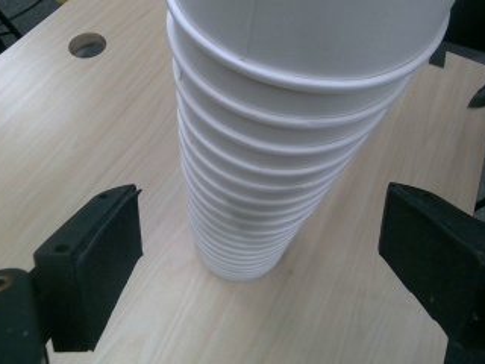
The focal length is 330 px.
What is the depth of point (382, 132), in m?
0.396
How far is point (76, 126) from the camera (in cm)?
37.9
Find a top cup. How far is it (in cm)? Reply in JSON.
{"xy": [322, 40], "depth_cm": 7.7}
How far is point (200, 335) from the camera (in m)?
0.287
